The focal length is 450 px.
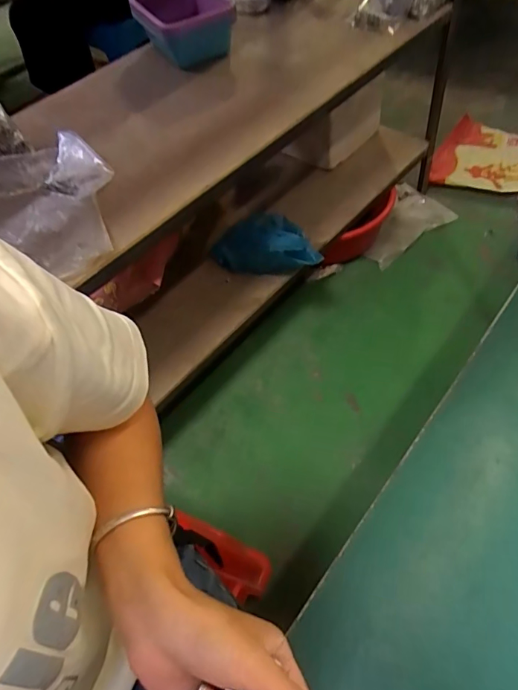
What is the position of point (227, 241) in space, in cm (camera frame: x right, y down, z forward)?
(-7.9, -26.7, 116.8)

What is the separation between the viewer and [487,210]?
4.860 ft

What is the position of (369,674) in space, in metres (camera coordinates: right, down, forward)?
(0.072, 0.214, 0.283)

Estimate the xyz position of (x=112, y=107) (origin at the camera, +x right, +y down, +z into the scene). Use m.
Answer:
(-0.325, -0.529, 1.024)

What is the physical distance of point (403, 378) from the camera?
1.222 metres

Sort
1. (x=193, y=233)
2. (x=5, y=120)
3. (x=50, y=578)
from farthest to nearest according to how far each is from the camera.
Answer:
(x=193, y=233)
(x=5, y=120)
(x=50, y=578)

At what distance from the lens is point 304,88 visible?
3.515ft

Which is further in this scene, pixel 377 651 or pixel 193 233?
pixel 193 233

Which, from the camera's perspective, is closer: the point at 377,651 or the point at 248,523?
the point at 377,651

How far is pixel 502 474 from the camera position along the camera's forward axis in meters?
0.343

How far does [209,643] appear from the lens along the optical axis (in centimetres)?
24.0

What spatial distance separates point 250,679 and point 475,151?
5.902 ft

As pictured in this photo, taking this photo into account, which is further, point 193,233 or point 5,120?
point 193,233

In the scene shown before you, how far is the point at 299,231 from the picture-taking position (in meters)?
1.148

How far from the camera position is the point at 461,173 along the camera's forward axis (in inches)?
59.91

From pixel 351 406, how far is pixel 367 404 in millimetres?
42

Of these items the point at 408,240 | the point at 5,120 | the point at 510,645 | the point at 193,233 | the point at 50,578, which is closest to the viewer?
the point at 50,578

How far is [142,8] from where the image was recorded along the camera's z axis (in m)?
1.045

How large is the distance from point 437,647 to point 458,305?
3.822 ft

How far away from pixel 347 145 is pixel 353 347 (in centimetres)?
62.0

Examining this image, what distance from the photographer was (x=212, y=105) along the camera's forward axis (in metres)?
0.964

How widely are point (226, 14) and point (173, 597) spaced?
1.076 metres

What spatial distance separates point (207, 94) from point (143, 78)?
19.4cm
